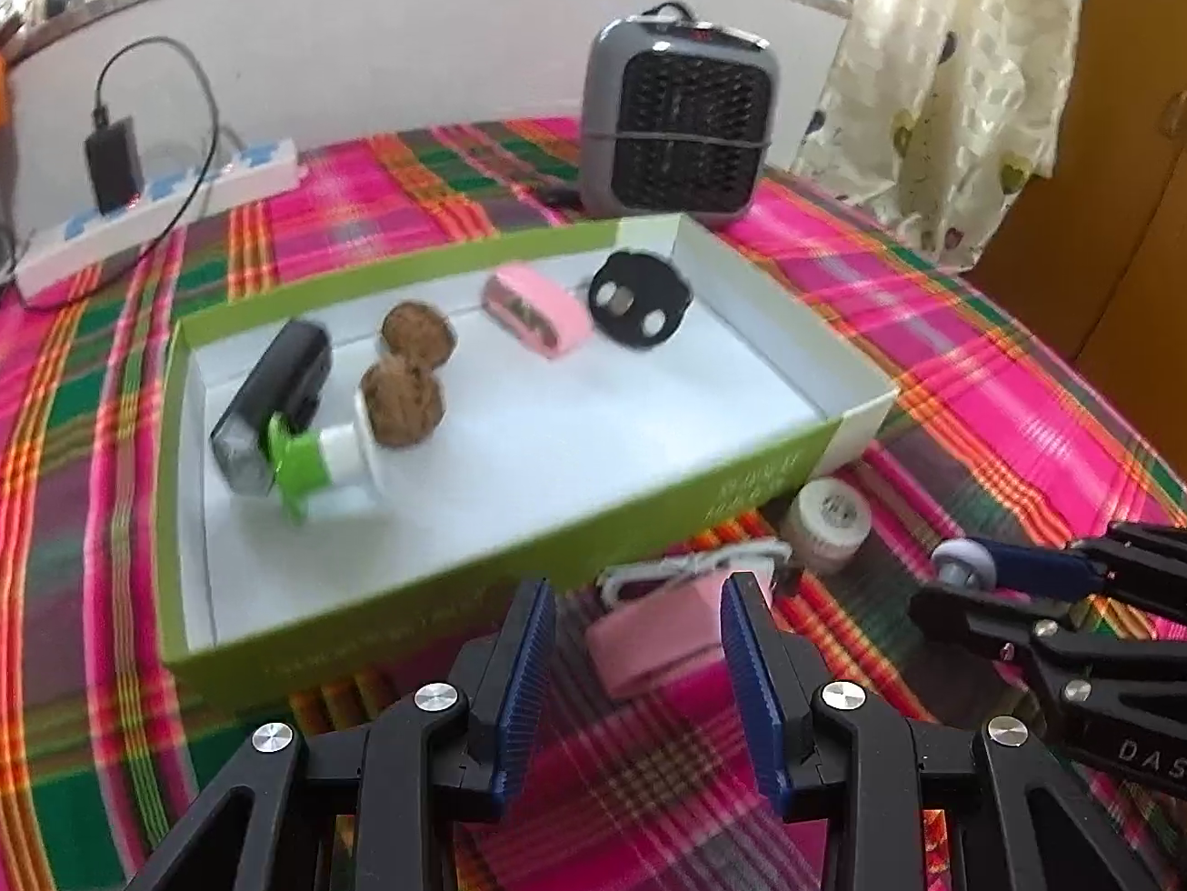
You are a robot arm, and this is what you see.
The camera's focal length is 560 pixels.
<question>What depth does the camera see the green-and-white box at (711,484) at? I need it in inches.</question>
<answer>About 6.0 in</answer>
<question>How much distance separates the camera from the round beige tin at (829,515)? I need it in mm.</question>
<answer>About 168 mm</answer>
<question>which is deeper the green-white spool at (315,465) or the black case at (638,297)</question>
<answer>The black case</answer>
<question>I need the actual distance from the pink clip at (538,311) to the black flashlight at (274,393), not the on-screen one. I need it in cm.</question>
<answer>About 10.4 cm</answer>
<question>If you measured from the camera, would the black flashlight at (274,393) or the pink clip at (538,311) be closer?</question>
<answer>The black flashlight</answer>
